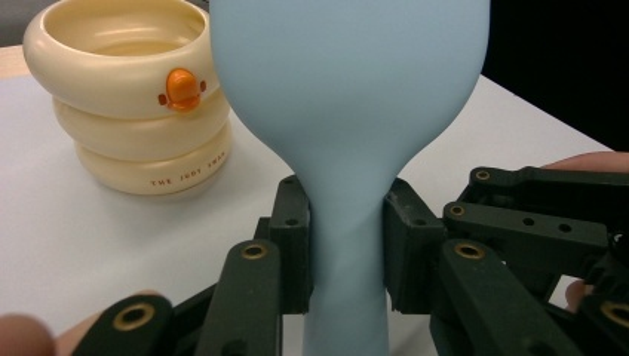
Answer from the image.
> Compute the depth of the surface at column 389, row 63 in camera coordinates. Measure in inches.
2.7
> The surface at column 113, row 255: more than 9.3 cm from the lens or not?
yes
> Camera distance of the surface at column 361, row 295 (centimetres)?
7.9
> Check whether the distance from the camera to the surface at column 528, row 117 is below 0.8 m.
yes
